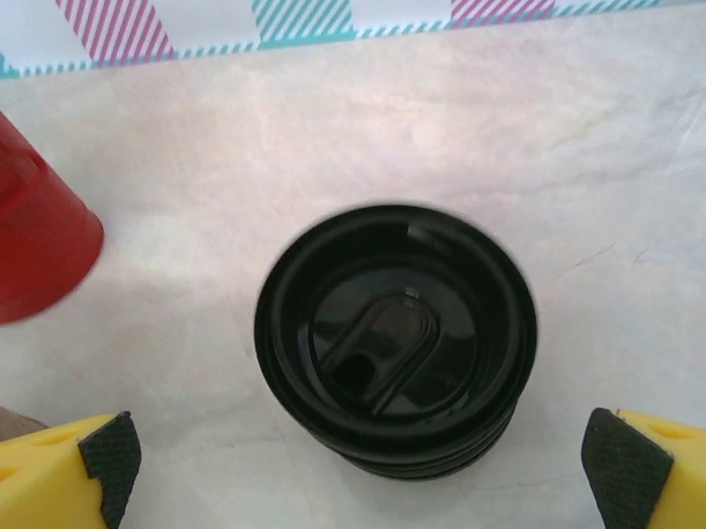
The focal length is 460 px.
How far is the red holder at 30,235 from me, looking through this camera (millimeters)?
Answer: 230 millimeters
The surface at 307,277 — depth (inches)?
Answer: 6.5 inches
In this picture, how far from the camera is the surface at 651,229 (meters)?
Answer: 0.235 meters
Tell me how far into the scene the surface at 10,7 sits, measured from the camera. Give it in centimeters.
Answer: 41.0 centimeters
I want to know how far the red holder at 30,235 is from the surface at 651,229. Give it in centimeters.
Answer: 32.1 centimeters
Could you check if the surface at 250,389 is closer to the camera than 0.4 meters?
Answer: Yes
